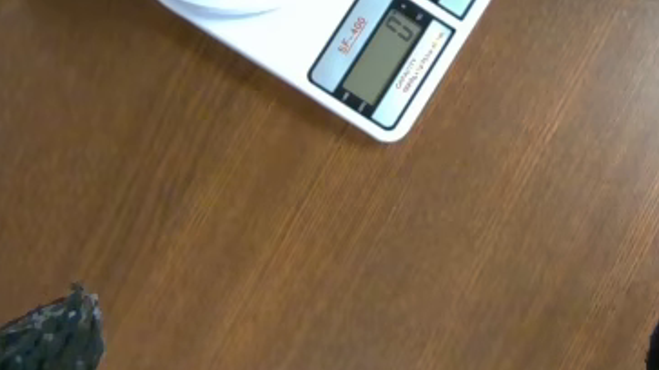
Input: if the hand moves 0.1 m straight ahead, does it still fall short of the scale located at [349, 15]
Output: Yes
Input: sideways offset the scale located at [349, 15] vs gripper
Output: 0.019 m to the left
